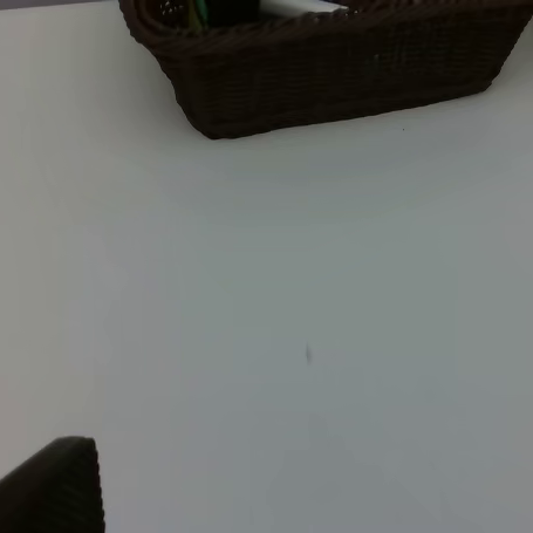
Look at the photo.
the dark brown basket at (374,57) alignment move from the tool axis = Right 4.0 cm, then up 2.8 cm.
the dark brown basket at (374,57) observed depth = 48.9 cm.
